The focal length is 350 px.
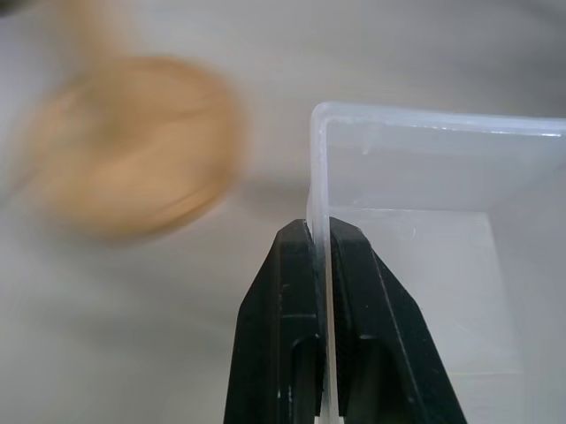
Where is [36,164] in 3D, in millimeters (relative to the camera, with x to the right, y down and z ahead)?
(-140, -28, 196)

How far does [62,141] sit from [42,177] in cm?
2.5

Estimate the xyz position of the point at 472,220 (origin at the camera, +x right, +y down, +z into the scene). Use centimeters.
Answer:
(8.9, 0.3, 16.2)

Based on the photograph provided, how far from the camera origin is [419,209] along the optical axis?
6.36 inches

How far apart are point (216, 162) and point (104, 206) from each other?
6.5cm

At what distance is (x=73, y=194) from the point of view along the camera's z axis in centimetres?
18.8

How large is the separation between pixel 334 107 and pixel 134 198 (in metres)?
0.133

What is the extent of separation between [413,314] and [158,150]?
0.178 m

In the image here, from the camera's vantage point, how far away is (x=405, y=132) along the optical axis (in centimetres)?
10.1

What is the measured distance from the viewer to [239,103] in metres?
0.225

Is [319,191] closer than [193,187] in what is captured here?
Yes

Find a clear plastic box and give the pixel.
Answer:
[424,221]

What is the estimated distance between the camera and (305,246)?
0.073 metres

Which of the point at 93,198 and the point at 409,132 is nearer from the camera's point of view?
the point at 409,132

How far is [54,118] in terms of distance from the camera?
0.210 m

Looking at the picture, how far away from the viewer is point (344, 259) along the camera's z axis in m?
0.071

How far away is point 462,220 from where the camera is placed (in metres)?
0.162

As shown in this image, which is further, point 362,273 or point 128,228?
point 128,228
